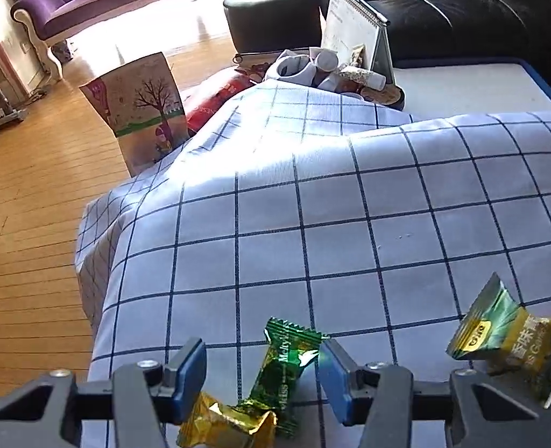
> between the checked tablecloth at column 362, row 230 and the green pea packet at column 518, row 349 which is further from camera
The checked tablecloth.
> What's the range from the camera to the paper bag at column 142, row 106 in cm? A rough figure will do.
65 cm.
> is the camera less than 40 cm away from the gold candy at column 228, row 427
Yes or no?
Yes.
> Depth estimate for pixel column 111, row 51, please. Give it in cm. A rough figure will do.
231 cm.
> what is distance of pixel column 370, row 42 to the camera
Give it in cm. A rough figure will do.
65 cm.
> Give me the depth of pixel column 394, row 160. Give it in cm. A rough figure will do.
27 cm.
> Any idea how far the paper bag at column 142, row 106 is from pixel column 125, row 316 in cm? A rough figure will do.
50 cm.
